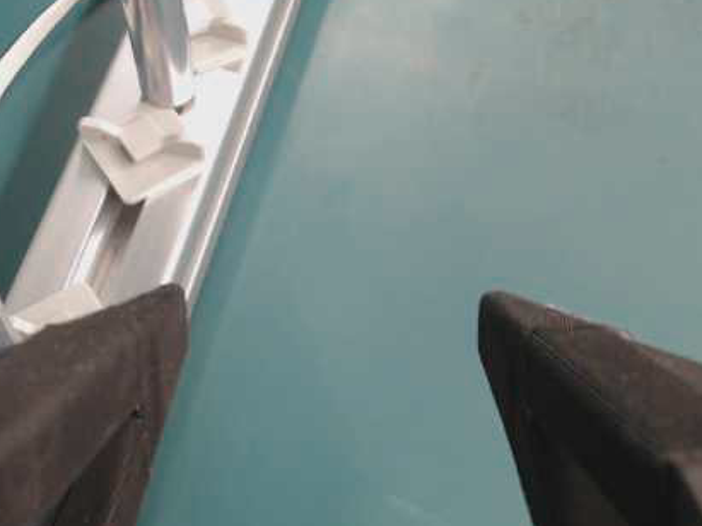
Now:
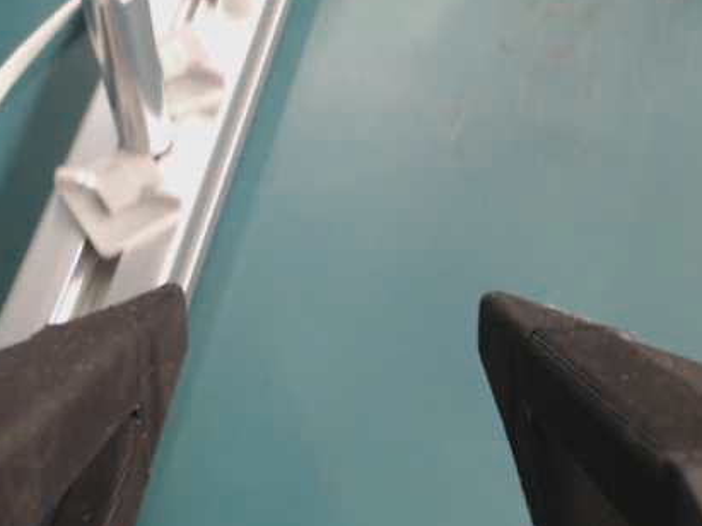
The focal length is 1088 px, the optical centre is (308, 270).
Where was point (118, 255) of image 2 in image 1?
[142, 201]
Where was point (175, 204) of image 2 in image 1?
[198, 153]
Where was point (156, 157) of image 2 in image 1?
[179, 109]
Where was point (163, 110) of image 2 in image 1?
[186, 63]
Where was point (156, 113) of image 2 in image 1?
[179, 66]
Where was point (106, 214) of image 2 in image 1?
[130, 162]
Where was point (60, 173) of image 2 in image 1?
[85, 122]
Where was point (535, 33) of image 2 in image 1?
[553, 4]
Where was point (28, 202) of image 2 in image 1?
[51, 159]
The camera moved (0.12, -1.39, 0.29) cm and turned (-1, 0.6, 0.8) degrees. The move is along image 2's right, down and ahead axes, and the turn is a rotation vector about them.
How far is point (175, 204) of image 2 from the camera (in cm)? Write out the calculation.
In image 1: (198, 153)
Lens distortion: small
Corrected for the turn = (198, 153) rotated by (1, -0.6, -0.8) degrees = (184, 135)
Shift in y = 135 − 204 = -69 px
Pixels from centre = 135 − 270 = -135 px
Depth = (focal length × move down − pixels from centre × move ahead) ÷ shift = (1088 × (-1.39) − (-135) × 0.29) ÷ (-69) = (-1512.32 − (-39.15)) ÷ (-69) = -1473.17 ÷ (-69) = 21.4 cm
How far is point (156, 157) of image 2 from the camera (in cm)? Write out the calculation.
In image 1: (179, 109)
Lens distortion: small
Corrected for the turn = (179, 109) rotated by (1, -0.6, -0.8) degrees = (165, 91)
Shift in y = 91 − 157 = -66 px
Pixels from centre = 91 − 270 = -179 px
Depth = (focal length × move down − pixels from centre × move ahead) ÷ shift = (1088 × (-1.39) − (-179) × 0.29) ÷ (-66) = (-1512.32 − (-51.91)) ÷ (-66) = -1460.41 ÷ (-66) = 22.1 cm
